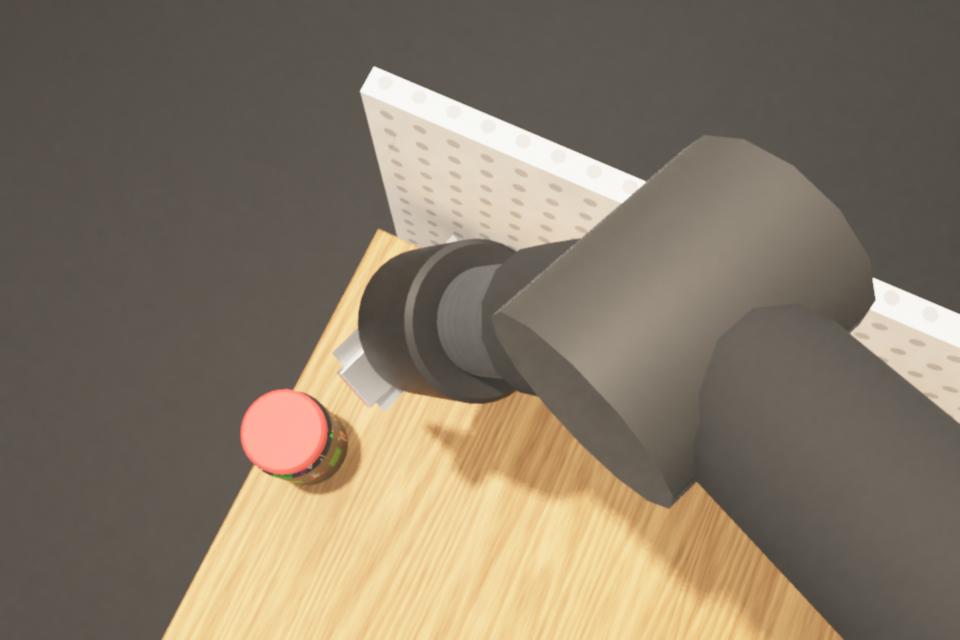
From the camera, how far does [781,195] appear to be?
0.740 feet

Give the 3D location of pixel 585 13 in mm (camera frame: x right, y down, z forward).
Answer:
(189, -548, 1508)

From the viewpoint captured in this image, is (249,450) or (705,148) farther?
(249,450)

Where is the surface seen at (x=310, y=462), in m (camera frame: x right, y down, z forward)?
(-0.113, 0.095, 0.565)

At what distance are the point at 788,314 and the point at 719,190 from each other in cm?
3.8

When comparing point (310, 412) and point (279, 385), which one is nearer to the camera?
point (310, 412)

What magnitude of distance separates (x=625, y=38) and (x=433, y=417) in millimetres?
1052

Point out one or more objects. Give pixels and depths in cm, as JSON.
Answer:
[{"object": "jar", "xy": [294, 437], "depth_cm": 56.2}]

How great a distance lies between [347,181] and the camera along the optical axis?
4.670 feet

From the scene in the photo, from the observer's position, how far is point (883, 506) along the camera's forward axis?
188 millimetres

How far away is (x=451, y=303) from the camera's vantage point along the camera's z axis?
338 millimetres

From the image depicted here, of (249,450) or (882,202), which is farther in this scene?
(882,202)

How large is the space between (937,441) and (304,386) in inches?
21.14

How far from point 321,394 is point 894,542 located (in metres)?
0.531

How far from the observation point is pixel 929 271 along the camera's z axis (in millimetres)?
1389

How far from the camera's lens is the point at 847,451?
0.639 feet

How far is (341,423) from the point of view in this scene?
65.3cm

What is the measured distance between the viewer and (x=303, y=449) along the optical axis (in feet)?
1.839
